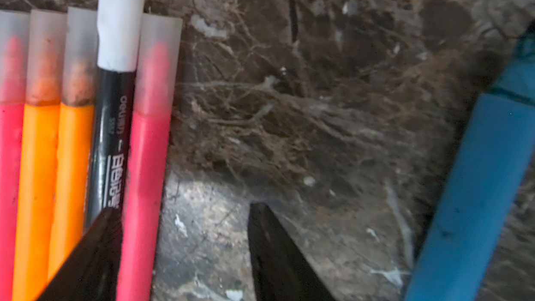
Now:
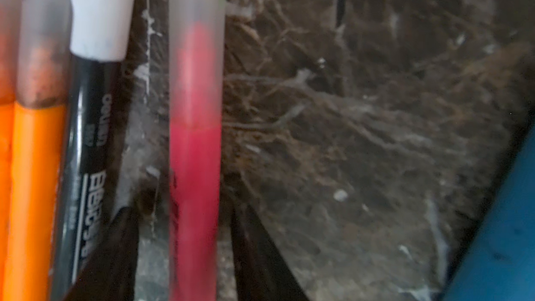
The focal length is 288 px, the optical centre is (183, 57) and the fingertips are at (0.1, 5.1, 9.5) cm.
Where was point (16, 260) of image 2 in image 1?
[59, 223]
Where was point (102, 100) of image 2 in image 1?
[120, 100]
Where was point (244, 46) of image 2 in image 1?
[222, 59]
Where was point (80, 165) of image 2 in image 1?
[105, 149]
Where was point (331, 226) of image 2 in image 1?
[304, 208]
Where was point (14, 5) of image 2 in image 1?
[62, 35]
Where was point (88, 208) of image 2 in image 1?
[111, 182]
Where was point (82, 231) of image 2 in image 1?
[107, 201]
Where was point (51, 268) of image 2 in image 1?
[84, 231]
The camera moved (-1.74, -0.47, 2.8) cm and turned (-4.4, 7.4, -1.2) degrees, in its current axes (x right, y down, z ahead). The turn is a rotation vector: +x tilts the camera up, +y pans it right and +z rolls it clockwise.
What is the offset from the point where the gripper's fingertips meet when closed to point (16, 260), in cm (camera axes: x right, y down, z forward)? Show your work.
In image 1: (59, 223)
Lens distortion: small
Without the rotation = (59, 223) rotated by (4.4, -7.4, 1.2) degrees = (15, 202)
Parallax in y = 202 − 260 = -58 px
Pixels from centre = 202 − 57 = 145 px
Depth = (focal length × move down − pixels from centre × move ahead) / parallax = (288 × (-0.47) − 145 × 2.8) / (-58) = (-135.36 − 406) / (-58) = -541.36 / (-58) = 9.3 cm
Right of the camera ≈ -5.4 cm
Down from the camera ≈ 6.1 cm
From the fingertips = (right, down, depth) − fingertips = (-5.4, 6.1, 9.3) − (0.1, 5.1, 9.5) = (-5.5, 1.0, -0.2) cm
Between the fingers? no
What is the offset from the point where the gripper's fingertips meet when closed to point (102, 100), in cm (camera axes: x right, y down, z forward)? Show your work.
In image 1: (120, 100)
Lens distortion: small
Without the rotation = (120, 100) rotated by (4.4, -7.4, 1.2) degrees = (80, 77)
Parallax in y = 77 − 100 = -23 px
Pixels from centre = 77 − 57 = 20 px
Depth = (focal length × move down − pixels from centre × move ahead) / parallax = (288 × (-0.47) − 20 × 2.8) / (-23) = (-135.36 − 56) / (-23) = -191.36 / (-23) = 8.3 cm
Right of the camera = (x − centre x) × depth / focal length = (102 − 183) × 8.3 / 288 = -2.3 cm
Down from the camera = (y − centre y) × depth / focal length = (100 − 57) × 8.3 / 288 = 1.2 cm
From the fingertips = (right, down, depth) − fingertips = (-2.3, 1.2, 8.3) − (0.1, 5.1, 9.5) = (-2.4, -3.9, -1.2) cm
Between the fingers? no
